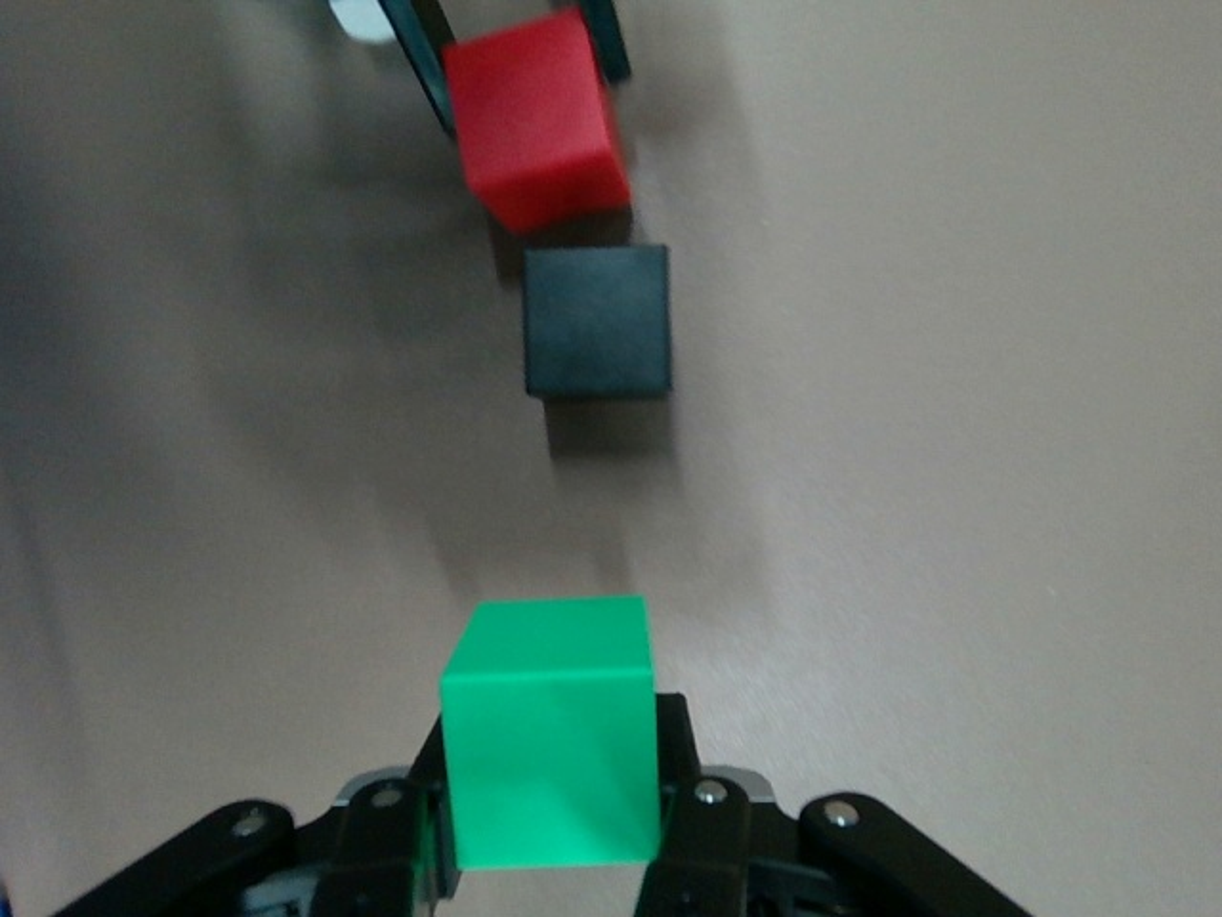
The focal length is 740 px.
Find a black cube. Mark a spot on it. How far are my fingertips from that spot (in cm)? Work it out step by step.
Where the fingertips would meet: at (567, 730), depth ~ 16.4 cm
Black cube: at (598, 318), depth ~ 15.9 cm
Forward = object depth - fingertip depth = 15.9 - 16.4 = -0.5 cm
Right of the fingertips ~ 0.7 cm
Down from the fingertips ~ -9.1 cm
Total distance = sqrt(forward**2 + right**2 + down**2) = sqrt((-0.5)**2 + 0.7**2 + (-9.1)**2) = 9.1 cm
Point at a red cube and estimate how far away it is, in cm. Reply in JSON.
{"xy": [535, 121], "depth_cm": 17.1}
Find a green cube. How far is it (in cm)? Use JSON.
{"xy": [550, 757], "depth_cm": 11.5}
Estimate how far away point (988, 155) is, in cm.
20.2
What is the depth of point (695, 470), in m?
0.206
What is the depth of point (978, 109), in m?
0.202
